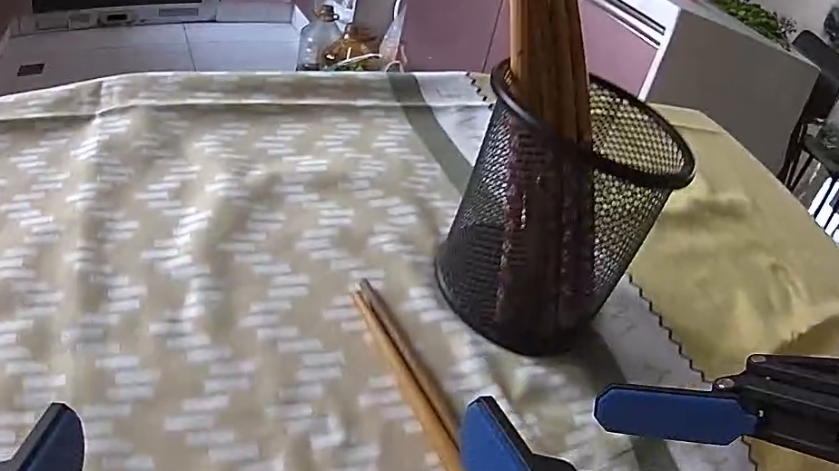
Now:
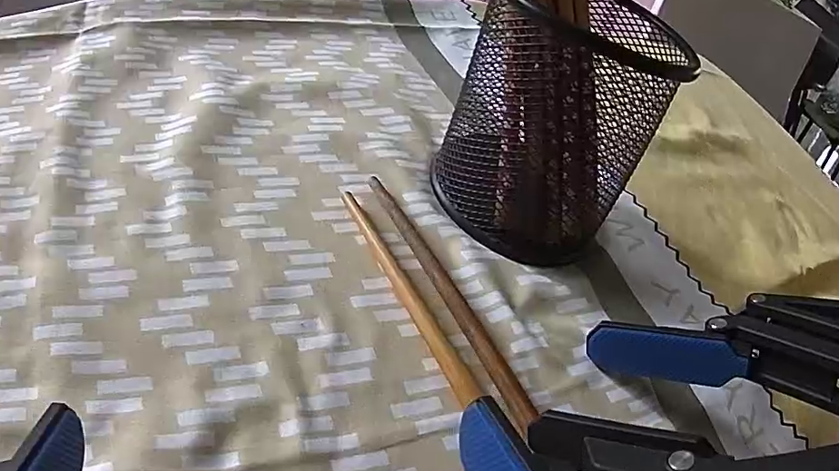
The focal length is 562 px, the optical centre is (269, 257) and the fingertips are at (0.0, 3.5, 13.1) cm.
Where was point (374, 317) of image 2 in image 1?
[380, 414]
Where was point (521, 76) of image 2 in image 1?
[523, 186]
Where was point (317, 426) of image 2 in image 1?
out of view
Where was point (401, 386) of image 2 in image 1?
out of view
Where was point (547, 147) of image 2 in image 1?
[546, 248]
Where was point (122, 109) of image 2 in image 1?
[140, 200]
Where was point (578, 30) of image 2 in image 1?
[578, 143]
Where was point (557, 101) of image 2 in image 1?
[558, 204]
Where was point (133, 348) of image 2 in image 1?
[159, 447]
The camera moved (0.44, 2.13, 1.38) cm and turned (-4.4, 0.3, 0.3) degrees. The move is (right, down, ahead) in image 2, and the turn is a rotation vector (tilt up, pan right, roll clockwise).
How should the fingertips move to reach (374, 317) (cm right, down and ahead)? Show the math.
In image 1: (380, 414)
Lens distortion: too large to triangulate
Depth by eye: about 18.2 cm
Right of the camera = (x - centre x) * depth / focal length = (374 - 269) * 18.2 / 562 = 3.4 cm
Down from the camera = (y - centre y) * depth / focal length = (317 - 257) * 18.2 / 562 = 1.9 cm
From the fingertips = (right, down, depth) - fingertips = (3.4, 1.9, 18.2) - (0.0, 3.5, 13.1) = (3.4, -1.6, 5.1) cm
Would the fingertips close on that exact spot? no
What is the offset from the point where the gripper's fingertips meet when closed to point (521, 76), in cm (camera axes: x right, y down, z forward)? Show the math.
In image 1: (523, 186)
Lens distortion: too large to triangulate
Depth by eye: about 16.8 cm
Right of the camera: about 8.5 cm
Down from the camera: about -6.1 cm
From the fingertips = (right, down, depth) - fingertips = (8.5, -6.1, 16.8) - (0.0, 3.5, 13.1) = (8.5, -9.6, 3.7) cm
Would the fingertips close on that exact spot? no
